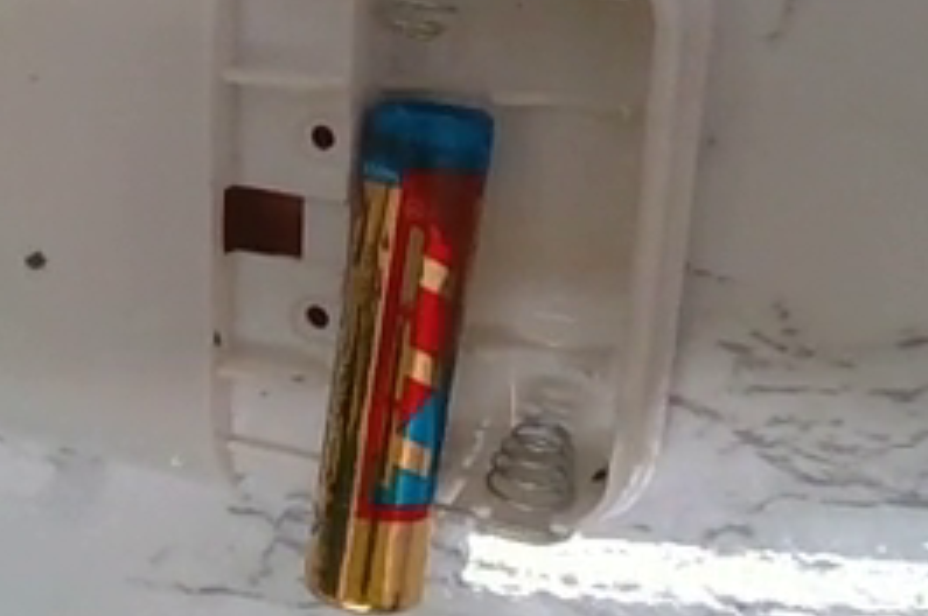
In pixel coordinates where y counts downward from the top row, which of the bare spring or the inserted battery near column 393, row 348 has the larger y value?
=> The bare spring.
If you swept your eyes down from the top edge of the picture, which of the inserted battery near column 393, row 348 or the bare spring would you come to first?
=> The inserted battery.
